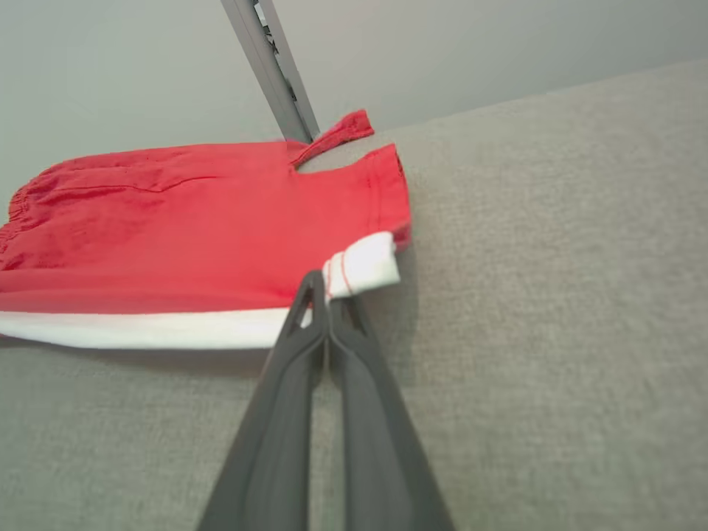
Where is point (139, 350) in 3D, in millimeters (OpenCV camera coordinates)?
(-102, 40, 165)

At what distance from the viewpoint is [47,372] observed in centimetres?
17.2

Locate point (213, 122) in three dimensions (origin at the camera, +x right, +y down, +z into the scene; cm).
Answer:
(-23.2, -23.7, 57.8)

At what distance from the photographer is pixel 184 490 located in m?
0.117

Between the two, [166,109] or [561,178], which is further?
[166,109]

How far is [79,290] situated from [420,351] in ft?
0.573

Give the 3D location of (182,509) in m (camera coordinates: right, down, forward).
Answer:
(-0.056, 0.080, 0.114)

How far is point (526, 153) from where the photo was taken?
0.203 metres

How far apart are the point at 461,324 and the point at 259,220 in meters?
0.131

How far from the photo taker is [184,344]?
14.6 cm

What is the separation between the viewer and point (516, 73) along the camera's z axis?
19.43 inches

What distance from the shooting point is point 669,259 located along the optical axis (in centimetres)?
13.5

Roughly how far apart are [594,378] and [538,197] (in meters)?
0.092

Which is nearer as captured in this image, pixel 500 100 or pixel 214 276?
pixel 214 276

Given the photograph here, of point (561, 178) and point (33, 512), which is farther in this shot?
point (561, 178)

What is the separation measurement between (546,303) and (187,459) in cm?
14.0

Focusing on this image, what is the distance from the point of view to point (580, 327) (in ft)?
0.409

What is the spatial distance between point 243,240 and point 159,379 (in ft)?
0.271

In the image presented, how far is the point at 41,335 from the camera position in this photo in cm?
17.1

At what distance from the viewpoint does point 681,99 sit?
21.0cm

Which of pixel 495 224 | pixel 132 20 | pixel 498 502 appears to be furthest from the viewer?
pixel 132 20

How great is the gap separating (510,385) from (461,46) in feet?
1.614

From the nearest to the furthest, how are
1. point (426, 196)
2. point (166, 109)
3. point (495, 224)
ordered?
point (495, 224) → point (426, 196) → point (166, 109)
